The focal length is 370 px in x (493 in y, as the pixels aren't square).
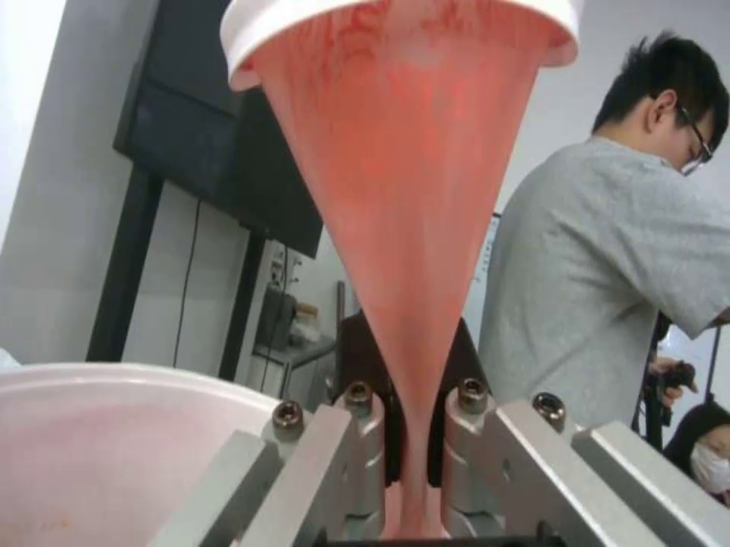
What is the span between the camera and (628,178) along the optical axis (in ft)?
2.150

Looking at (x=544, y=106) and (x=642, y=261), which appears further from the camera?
(x=544, y=106)

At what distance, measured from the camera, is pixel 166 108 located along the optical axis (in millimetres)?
539

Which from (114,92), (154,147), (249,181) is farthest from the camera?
(249,181)

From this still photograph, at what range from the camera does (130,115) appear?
48.7 cm

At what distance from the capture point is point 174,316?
3.084 ft

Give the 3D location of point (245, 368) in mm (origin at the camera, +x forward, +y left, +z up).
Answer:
(1429, 470, -253)

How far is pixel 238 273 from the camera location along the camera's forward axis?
1.185m

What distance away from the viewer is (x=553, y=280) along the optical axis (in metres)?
0.707

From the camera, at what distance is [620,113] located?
0.806 m

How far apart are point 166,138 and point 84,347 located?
401 millimetres

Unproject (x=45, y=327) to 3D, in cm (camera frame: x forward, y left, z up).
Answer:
(64.8, 56.9, -6.0)

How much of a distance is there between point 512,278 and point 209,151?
2.011 feet

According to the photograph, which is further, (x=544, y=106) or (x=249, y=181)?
(x=544, y=106)

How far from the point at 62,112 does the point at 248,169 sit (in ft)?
1.044

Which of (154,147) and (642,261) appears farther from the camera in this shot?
(642,261)

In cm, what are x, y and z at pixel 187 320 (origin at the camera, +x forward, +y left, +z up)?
(99.3, 48.5, -8.1)

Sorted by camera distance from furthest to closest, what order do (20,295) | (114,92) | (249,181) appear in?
(249,181) → (114,92) → (20,295)

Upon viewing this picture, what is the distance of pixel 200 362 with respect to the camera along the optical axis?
3.585ft

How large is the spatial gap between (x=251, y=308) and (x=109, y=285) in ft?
2.227

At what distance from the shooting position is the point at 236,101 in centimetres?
70.5

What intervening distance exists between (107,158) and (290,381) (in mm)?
1212

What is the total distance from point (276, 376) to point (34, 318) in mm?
1066
